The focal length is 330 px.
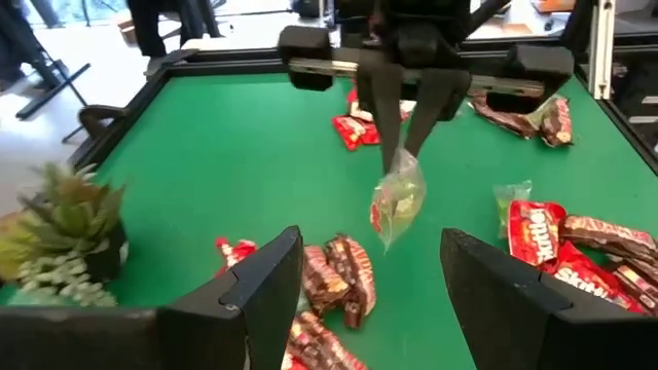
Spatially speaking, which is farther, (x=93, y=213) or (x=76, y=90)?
(x=76, y=90)

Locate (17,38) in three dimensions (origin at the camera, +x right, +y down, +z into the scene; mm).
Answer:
(-2105, -1004, 2217)

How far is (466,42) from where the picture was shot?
0.598 metres

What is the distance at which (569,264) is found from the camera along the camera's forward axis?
0.294m

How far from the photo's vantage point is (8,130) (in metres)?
2.172

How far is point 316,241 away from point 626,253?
291 millimetres

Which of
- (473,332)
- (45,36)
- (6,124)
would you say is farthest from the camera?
(45,36)

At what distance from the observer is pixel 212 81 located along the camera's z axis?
2.010 ft

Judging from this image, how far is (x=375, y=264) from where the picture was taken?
332 millimetres

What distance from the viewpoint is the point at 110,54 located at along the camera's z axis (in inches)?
109.47

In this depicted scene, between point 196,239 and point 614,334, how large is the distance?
0.378 metres

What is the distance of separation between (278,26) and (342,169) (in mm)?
2719

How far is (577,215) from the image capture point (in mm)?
351

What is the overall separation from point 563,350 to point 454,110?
0.615ft

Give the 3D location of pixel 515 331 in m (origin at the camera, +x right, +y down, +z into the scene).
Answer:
(0.037, 0.029, 0.067)

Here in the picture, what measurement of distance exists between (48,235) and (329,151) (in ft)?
1.009

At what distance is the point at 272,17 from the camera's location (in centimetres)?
293.3

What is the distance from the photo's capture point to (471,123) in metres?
0.469

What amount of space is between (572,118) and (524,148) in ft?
0.333

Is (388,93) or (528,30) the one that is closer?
(388,93)

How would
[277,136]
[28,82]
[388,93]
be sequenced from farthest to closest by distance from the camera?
[28,82] → [277,136] → [388,93]

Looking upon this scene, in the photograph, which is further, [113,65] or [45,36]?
[45,36]

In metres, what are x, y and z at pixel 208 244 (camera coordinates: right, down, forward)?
(-0.136, 0.062, 0.366)
